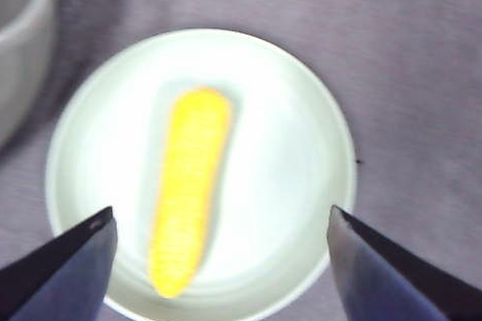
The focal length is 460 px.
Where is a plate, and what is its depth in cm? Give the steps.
Pixel: (297, 141)
Edges: (113, 57), (294, 300)
Size in pixels = sqrt((294 - 113)**2 + (300 - 57)**2) = 303 px
Physical size ~ 19.9 cm
Depth = focal length * physical size / size in pixels = 460 * 19.9 / 303 = 30.2 cm
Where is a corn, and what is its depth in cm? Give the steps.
Pixel: (184, 188)
Edges: (169, 298), (205, 88)
Size in pixels = sqrt((205 - 169)**2 + (298 - 88)**2) = 213 px
Physical size ~ 13.4 cm
Depth = focal length * physical size / size in pixels = 460 * 13.4 / 213 = 28.9 cm
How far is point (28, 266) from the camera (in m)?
0.092
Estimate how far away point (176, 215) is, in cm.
28.1
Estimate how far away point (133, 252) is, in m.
0.310
